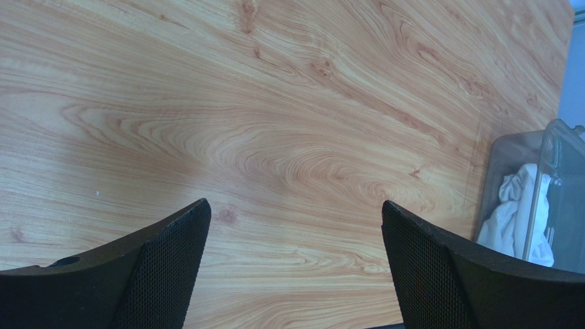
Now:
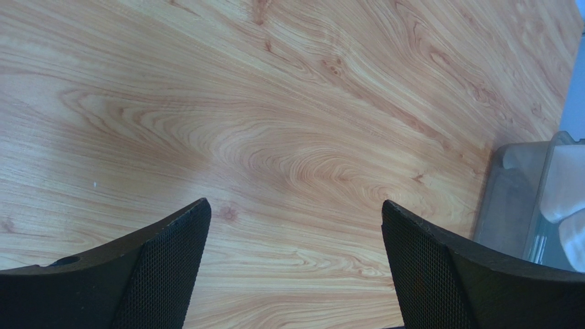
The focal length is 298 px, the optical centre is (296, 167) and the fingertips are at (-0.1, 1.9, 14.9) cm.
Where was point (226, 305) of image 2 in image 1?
[230, 305]
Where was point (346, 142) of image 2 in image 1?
[340, 141]
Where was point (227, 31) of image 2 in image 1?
[216, 41]
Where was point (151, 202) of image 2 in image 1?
[152, 208]
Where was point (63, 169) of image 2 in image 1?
[67, 180]
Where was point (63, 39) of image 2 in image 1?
[62, 59]
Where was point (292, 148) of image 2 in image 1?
[286, 149]
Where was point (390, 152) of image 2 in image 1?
[385, 149]
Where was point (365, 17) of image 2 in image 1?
[350, 20]
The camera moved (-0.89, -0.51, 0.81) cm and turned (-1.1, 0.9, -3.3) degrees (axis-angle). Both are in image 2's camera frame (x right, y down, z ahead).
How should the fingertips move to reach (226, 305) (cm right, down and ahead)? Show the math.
In image 1: (230, 305)
Lens distortion: small, but the point shifts too little to triangulate reliably
Depth by eye: about 25.2 cm
Right of the camera = (x - centre x) * depth / focal length = (226 - 296) * 25.2 / 298 = -5.9 cm
Down from the camera = (y - centre y) * depth / focal length = (305 - 167) * 25.2 / 298 = 11.7 cm
From the fingertips = (right, down, depth) - fingertips = (-5.9, 11.7, 25.2) - (-0.1, 1.9, 14.9) = (-5.8, 9.8, 10.3) cm
Would closing now pinch that exact spot? no
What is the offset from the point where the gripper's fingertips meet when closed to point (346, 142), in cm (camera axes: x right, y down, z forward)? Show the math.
In image 1: (340, 141)
Lens distortion: small
Without the rotation = (340, 141) rotated by (1.1, -0.9, 3.3) degrees = (337, 138)
Parallax in x = 337 - 346 = -9 px, too small to triangulate
Depth by eye: about 30.8 cm
Right of the camera = (x - centre x) * depth / focal length = (346 - 296) * 30.8 / 298 = 5.2 cm
Down from the camera = (y - centre y) * depth / focal length = (142 - 167) * 30.8 / 298 = -2.6 cm
From the fingertips = (right, down, depth) - fingertips = (5.2, -2.6, 30.8) - (-0.1, 1.9, 14.9) = (5.3, -4.5, 15.9) cm
Would closing now pinch that exact spot? no
